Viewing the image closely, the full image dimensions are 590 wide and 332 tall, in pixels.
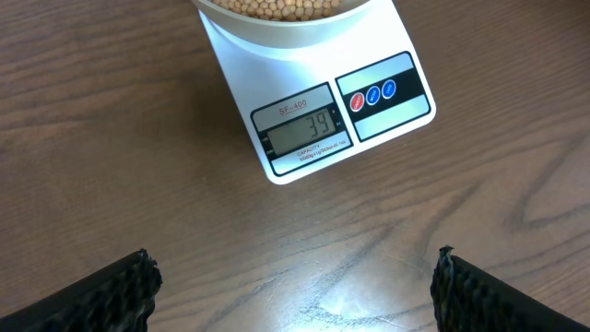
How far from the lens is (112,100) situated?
0.25 metres

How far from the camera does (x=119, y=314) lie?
0.08 m

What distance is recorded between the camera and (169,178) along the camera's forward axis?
0.797ft

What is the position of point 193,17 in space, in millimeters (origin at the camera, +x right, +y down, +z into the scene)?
(-90, -129, 257)

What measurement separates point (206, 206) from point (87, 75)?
149 millimetres

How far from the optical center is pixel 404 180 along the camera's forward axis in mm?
253

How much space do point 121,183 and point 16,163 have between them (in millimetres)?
85

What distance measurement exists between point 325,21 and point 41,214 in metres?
0.26

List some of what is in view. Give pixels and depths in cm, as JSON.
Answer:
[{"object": "scale", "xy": [239, 64], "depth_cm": 23.3}]

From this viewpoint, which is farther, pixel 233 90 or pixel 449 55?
pixel 449 55

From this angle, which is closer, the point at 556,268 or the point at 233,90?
the point at 233,90

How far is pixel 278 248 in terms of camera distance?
24.2cm

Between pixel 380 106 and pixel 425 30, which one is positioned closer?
pixel 380 106

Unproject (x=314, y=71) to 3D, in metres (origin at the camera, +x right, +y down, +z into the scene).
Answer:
(0.014, -0.075, 0.237)

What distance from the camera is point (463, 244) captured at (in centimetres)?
25.1

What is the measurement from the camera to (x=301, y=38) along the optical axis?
6.85 inches

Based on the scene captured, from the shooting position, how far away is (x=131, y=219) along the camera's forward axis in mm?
238

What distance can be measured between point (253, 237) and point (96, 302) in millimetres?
173
